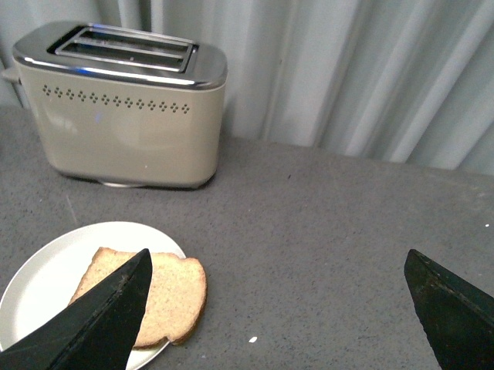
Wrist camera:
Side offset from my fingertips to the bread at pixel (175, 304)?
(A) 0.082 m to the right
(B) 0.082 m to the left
(B)
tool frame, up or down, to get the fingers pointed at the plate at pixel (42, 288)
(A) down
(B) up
(A)
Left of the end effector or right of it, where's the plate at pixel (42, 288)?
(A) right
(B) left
(B)
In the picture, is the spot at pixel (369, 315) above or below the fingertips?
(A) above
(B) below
(B)
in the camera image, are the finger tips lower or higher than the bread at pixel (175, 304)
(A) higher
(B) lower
(A)
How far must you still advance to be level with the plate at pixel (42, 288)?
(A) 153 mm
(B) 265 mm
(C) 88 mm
(A)
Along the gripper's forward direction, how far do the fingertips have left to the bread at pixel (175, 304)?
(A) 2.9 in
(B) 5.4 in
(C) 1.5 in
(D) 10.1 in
(B)
